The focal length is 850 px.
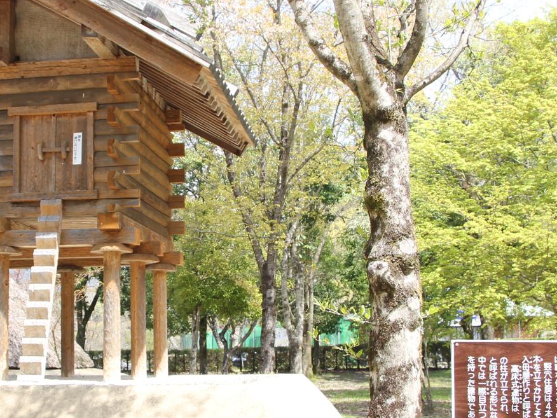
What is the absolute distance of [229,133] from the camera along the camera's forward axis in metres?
14.0

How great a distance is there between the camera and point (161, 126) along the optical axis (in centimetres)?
1366

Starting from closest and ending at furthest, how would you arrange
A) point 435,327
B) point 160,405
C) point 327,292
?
point 160,405, point 435,327, point 327,292

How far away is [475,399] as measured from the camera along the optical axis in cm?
542

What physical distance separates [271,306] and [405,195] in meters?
16.9

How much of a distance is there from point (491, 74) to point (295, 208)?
6993 mm

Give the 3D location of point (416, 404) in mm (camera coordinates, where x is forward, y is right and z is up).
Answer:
(5656, 889, -1283)

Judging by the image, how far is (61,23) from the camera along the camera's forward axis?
11991 millimetres

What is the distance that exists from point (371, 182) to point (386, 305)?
2.78 feet

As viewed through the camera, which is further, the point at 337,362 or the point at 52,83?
the point at 337,362

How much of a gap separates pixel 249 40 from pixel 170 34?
11821 mm

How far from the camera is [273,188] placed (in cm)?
2324

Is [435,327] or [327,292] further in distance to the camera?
[327,292]

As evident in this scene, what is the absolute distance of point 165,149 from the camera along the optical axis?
13934mm

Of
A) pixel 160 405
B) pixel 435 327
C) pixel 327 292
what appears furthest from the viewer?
pixel 327 292

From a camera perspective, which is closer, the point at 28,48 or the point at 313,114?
the point at 28,48

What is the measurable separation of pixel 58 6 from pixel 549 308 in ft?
45.2

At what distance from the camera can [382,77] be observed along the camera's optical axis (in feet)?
20.3

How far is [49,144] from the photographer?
1166 cm

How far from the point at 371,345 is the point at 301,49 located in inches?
596

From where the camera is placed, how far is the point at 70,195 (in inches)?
454

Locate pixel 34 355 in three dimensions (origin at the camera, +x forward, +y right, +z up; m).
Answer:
(10.90, -3.23, -1.93)

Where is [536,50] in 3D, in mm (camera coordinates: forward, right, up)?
(21713, 6257, 3865)
